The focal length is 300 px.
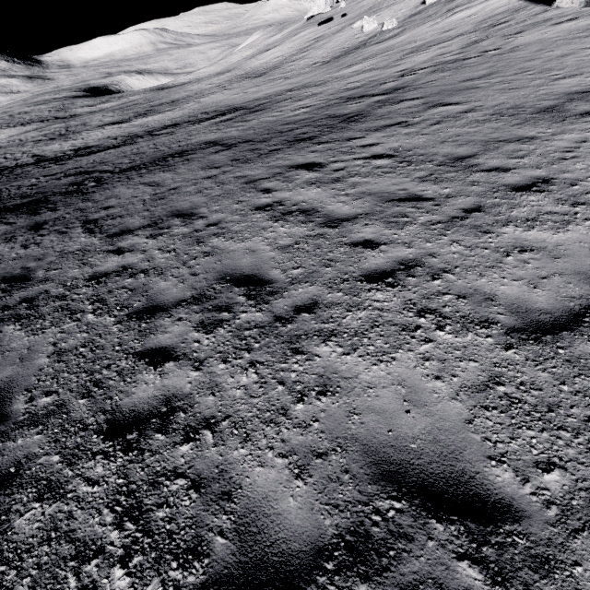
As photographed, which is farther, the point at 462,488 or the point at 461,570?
the point at 462,488

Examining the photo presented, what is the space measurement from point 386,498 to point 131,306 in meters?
4.94

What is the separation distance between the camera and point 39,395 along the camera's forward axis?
409 centimetres

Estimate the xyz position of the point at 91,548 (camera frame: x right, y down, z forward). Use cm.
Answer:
(-183, 228, 266)

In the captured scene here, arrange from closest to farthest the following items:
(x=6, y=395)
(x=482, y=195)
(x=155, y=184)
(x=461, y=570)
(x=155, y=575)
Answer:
(x=461, y=570)
(x=155, y=575)
(x=6, y=395)
(x=482, y=195)
(x=155, y=184)

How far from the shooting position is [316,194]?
25.5 ft

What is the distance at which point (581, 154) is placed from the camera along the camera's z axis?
22.1 ft

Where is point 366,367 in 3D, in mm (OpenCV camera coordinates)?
(888, 899, 3666)

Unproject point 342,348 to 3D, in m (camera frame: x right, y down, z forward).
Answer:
(0.63, 0.72, 3.92)

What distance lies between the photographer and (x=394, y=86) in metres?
15.3

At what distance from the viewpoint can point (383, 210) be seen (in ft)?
21.4

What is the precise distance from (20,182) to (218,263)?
800 inches

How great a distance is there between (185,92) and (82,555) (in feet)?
205

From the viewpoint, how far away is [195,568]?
8.09ft

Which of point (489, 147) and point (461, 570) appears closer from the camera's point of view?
point (461, 570)

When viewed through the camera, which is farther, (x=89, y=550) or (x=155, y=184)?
(x=155, y=184)

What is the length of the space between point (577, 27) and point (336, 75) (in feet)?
48.5

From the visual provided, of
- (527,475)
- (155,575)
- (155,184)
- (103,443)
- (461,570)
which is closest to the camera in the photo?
(461,570)

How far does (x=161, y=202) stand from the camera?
371 inches

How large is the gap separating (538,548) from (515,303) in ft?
9.27

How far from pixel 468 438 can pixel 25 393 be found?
5662 mm

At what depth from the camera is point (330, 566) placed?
2.36 metres

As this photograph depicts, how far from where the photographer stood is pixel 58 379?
427 centimetres
